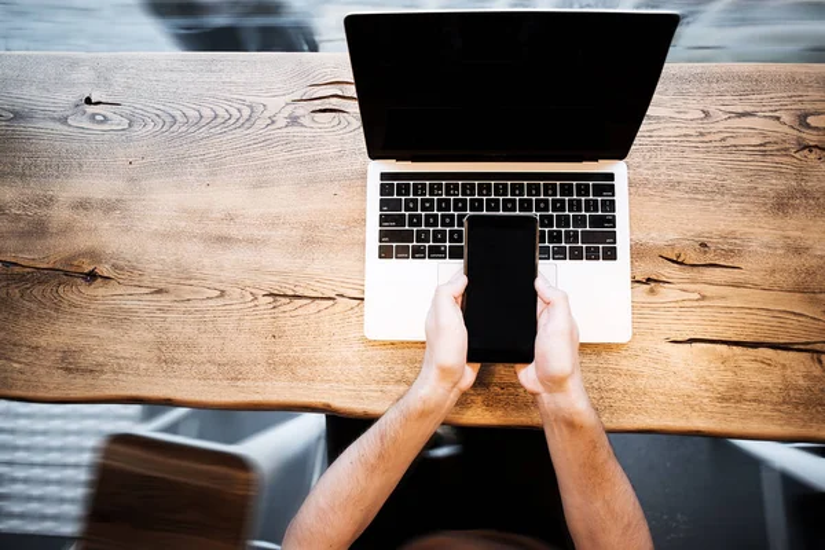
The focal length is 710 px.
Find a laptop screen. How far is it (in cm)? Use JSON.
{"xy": [505, 83], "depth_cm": 72.6}
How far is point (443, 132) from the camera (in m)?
0.776
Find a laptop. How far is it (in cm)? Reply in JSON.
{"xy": [501, 149], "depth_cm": 78.8}
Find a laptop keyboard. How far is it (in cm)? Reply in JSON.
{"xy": [466, 194], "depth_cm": 80.2}
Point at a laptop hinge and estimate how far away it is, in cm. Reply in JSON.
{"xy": [492, 158], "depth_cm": 80.1}
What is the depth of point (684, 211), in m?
0.823
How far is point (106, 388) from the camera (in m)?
0.823
